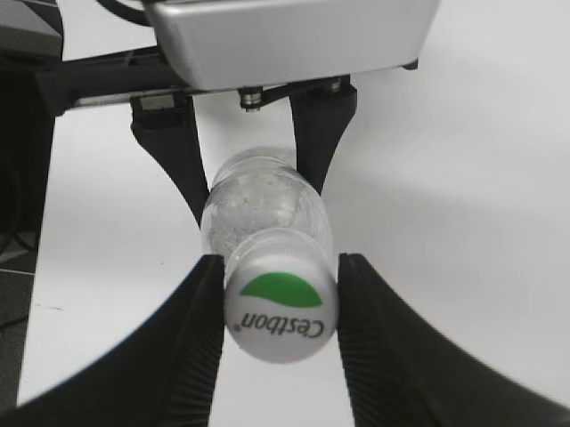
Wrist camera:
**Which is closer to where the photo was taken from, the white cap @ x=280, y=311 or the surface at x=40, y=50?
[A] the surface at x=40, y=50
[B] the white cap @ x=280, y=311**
B

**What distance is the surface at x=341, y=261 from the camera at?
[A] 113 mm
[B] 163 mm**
A

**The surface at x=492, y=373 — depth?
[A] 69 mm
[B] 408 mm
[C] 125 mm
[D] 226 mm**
A

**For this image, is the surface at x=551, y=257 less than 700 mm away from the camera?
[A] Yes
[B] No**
A

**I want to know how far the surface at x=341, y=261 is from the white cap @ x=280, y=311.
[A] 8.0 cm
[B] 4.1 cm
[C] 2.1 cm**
C

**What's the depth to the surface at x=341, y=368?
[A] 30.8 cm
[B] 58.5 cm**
A

